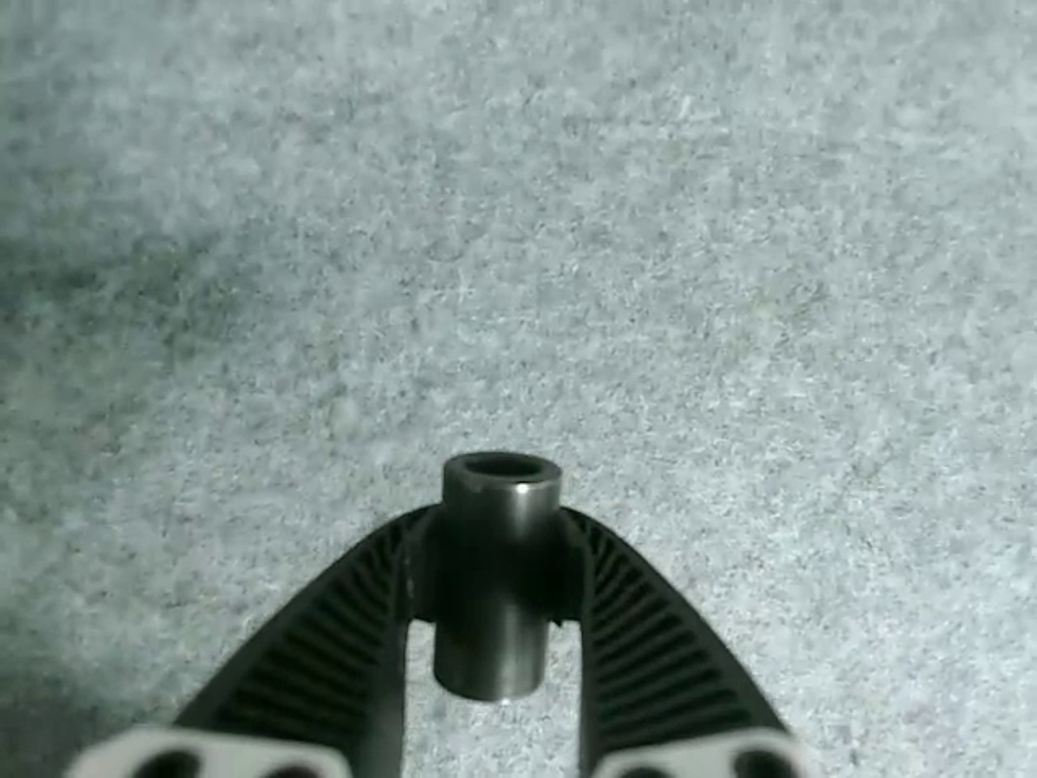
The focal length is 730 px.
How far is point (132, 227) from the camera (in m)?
0.205
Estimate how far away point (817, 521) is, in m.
0.255
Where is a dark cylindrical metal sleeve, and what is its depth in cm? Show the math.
Pixel: (495, 584)
Endpoints: (491, 699), (498, 453)
Apparent size = sqrt((498 - 491)^2 + (699 - 453)^2) = 246 px
Actual size: about 4.1 cm
Depth = focal length * actual size / apparent size = 730 * 4.1 / 246 = 12.2 cm
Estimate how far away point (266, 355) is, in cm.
21.5
